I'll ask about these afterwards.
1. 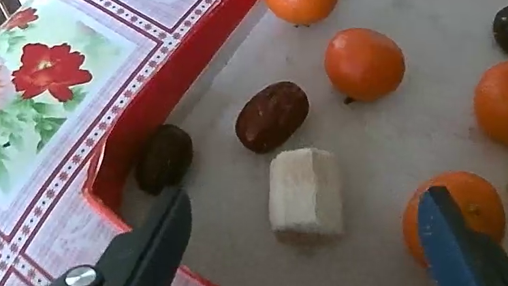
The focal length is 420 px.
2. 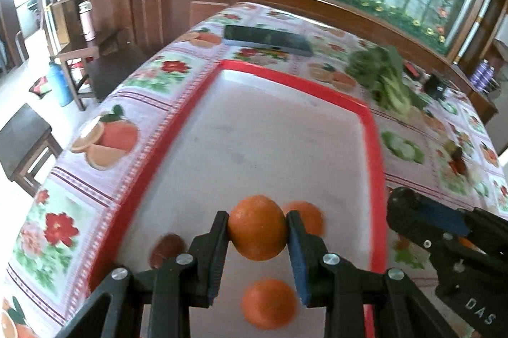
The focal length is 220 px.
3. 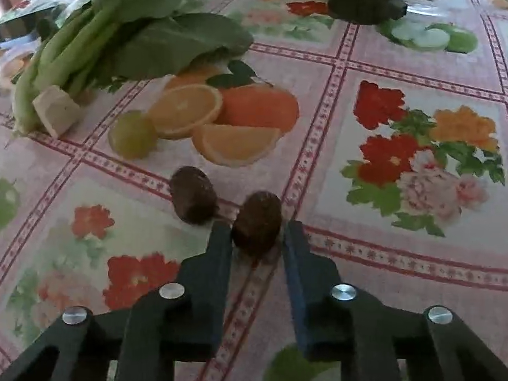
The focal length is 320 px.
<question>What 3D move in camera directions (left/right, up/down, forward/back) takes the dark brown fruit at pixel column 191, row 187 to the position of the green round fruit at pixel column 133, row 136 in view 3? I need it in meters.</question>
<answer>0.036 m left; 0.023 m up; 0.024 m forward</answer>
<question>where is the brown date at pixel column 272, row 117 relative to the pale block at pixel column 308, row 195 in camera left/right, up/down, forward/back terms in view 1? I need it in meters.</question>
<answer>0.013 m left; 0.023 m up; 0.026 m forward</answer>
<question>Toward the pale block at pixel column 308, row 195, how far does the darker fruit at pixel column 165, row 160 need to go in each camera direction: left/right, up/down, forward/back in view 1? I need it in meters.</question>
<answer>0.051 m right; 0.008 m down; 0.014 m back</answer>
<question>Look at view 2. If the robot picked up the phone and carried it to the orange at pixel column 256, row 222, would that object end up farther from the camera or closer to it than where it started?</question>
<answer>closer</answer>
